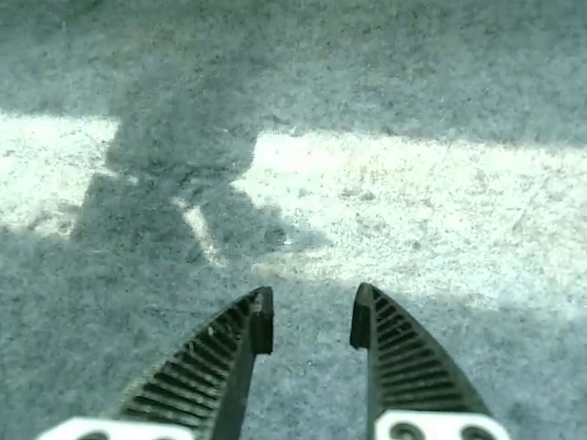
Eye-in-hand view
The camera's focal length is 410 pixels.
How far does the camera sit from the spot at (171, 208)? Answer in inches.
Roughly 7.7 inches from the viewpoint.

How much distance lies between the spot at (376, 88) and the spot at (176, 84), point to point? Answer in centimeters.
It's about 11.0 centimeters.

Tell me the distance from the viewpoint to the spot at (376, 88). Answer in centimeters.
Roughly 21.3 centimeters from the viewpoint.

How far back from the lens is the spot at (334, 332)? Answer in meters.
Somewhere near 0.163 meters.

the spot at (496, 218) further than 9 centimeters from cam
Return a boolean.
true

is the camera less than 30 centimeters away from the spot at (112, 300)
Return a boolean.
true

